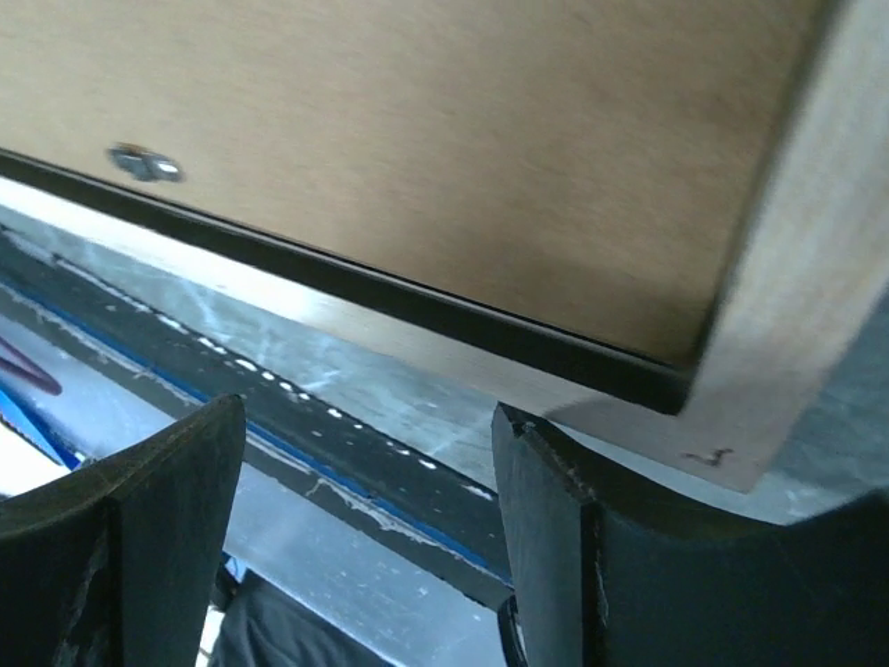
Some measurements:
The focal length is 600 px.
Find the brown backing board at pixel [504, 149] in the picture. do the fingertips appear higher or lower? The fingertips are lower in the picture.
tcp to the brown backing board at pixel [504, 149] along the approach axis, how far 1.0 centimetres in the pointing direction.
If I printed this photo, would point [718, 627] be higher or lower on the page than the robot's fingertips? Point [718, 627] is lower in the photo.
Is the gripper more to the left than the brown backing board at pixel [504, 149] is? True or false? true
